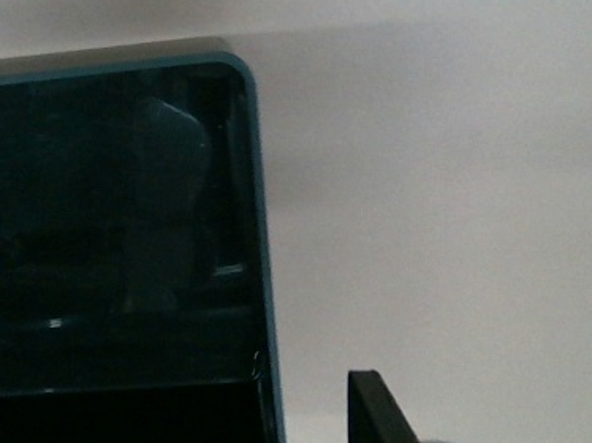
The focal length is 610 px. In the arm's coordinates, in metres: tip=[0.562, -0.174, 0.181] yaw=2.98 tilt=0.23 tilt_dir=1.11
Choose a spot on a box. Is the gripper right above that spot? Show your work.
Box: at (40, 223)
Spot straight below the gripper: (208, 151)
Gap right in the image ~ -0.102 m
Gap up in the image ~ -0.047 m
Image right, in the arm's axes = (cos(yaw), sin(yaw)) = (cos(2.98), sin(2.98)) = (-0.987, 0.161)
Image up, in the arm's axes = (-sin(yaw), cos(yaw)) = (-0.161, -0.987)
Move = gap right * image right + gap up * image up = -0.102 * (-0.987, 0.161) + (-0.047) * (-0.161, -0.987) = (0.108, 0.030) m
Goal = tip + move = (0.562, -0.174) + (0.108, 0.030) = (0.670, -0.144) m
Length of the move = sqrt(0.108**2 + 0.030**2) = 0.112 m
Lined up (within 0.02 m)? 0.112 >= 0.02, so no
